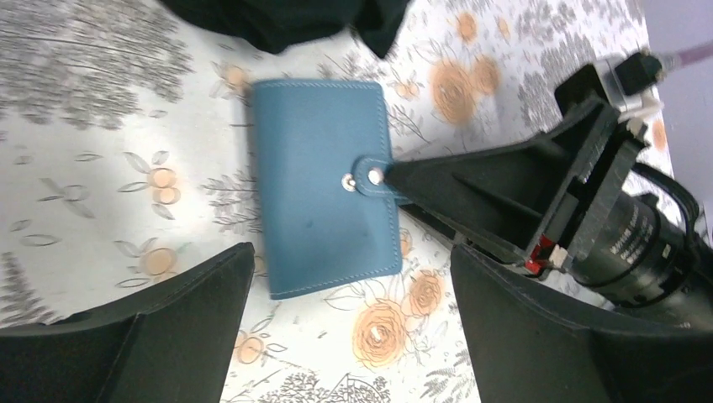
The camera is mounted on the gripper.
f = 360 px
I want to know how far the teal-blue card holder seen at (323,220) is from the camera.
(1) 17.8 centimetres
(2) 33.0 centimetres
(1) 17.8 centimetres

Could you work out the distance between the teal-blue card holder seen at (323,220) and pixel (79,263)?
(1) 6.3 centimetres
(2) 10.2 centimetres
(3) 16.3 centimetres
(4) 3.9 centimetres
(2) 10.2 centimetres

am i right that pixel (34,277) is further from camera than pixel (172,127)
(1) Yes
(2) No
(2) No

